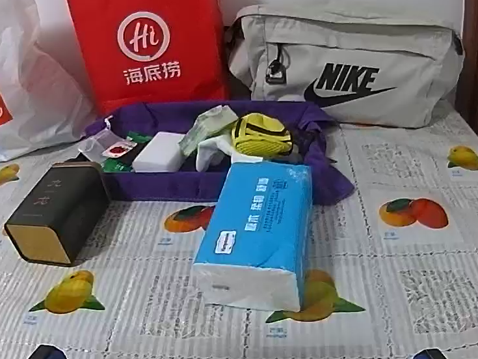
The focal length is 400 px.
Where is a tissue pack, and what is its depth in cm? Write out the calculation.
Location: (261, 234)
Edges: (206, 229), (308, 239)
Size in pixels = sqrt((308 - 206)^2 + (239 - 229)^2) = 102 px
Actual size: about 9.2 cm
Depth = focal length * actual size / size in pixels = 400 * 9.2 / 102 = 36.1 cm
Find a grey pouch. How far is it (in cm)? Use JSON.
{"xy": [351, 64], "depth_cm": 53.8}
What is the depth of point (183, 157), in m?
0.530
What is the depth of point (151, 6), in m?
0.533
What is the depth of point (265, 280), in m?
0.331
